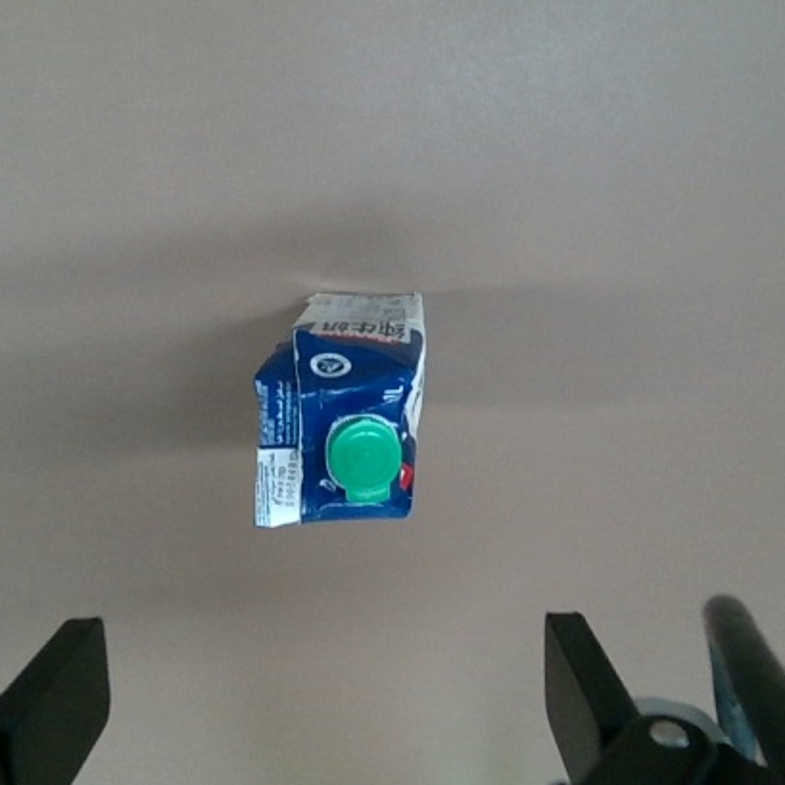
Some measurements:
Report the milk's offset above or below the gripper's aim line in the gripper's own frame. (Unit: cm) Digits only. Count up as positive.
0.8

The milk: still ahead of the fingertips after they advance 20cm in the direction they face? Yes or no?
No

